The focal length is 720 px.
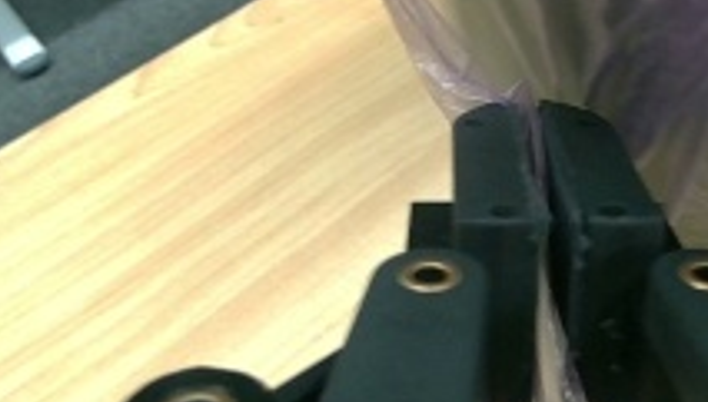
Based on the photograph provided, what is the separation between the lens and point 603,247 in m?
0.077

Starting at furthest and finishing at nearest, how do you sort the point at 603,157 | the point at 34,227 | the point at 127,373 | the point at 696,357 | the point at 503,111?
the point at 34,227, the point at 127,373, the point at 503,111, the point at 603,157, the point at 696,357

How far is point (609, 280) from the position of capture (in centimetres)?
7.9

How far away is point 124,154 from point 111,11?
1.397 meters

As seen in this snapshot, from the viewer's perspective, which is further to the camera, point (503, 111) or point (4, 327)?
point (4, 327)

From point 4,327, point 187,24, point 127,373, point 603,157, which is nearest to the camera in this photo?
point 603,157

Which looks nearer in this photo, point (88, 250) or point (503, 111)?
point (503, 111)

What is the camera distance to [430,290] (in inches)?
2.85

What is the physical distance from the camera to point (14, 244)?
0.299 metres

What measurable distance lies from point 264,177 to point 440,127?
71 mm

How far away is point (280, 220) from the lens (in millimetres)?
274

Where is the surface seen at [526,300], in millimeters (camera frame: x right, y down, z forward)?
(20, 11, 82)

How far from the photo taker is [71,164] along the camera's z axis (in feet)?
1.050

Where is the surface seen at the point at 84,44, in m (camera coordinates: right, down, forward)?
(-0.535, -0.319, 1.540)

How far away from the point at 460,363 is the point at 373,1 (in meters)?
0.308

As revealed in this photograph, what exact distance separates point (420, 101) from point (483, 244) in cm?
22.2

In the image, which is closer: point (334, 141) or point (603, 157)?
point (603, 157)

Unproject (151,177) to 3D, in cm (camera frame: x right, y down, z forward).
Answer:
(-7.9, -1.0, 30.4)

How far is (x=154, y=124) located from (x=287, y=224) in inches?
3.55

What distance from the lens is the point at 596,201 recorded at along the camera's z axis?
0.081 metres

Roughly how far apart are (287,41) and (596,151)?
0.266 m

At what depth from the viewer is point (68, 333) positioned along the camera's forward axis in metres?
0.265

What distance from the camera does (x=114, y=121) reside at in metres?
0.333
